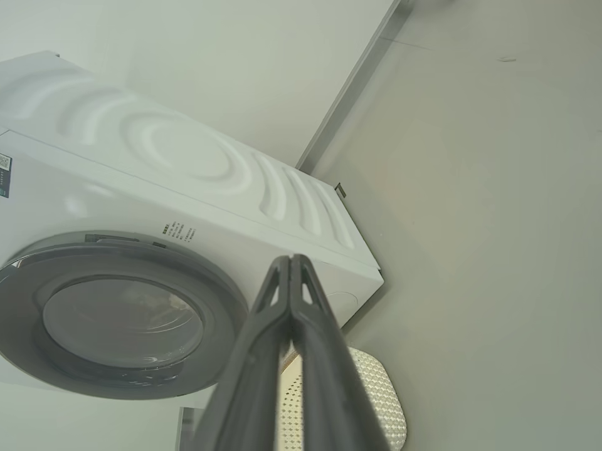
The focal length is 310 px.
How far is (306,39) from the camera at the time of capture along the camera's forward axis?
815 mm

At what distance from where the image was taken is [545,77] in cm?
41.4

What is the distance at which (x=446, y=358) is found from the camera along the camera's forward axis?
46.5 centimetres

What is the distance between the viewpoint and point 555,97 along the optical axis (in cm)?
39.6

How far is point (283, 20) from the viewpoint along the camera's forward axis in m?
0.783

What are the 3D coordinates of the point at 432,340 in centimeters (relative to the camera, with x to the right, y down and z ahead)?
(20.2, 17.7, 48.1)

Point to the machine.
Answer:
(175, 156)

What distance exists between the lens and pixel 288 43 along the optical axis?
81.0 cm

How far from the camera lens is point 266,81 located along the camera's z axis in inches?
33.51

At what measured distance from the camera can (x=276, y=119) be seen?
36.16 inches
